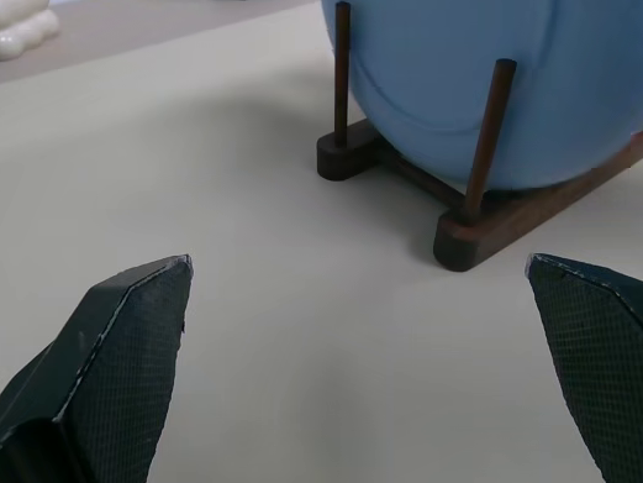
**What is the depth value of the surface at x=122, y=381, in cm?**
Its depth is about 7cm.

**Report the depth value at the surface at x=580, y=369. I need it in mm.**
Close to 85mm.

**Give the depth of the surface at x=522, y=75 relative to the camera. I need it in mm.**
The surface at x=522, y=75 sits about 175mm away.

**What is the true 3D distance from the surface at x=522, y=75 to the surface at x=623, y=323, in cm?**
13cm or so.

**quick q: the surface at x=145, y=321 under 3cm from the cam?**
no

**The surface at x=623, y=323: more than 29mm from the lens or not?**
yes

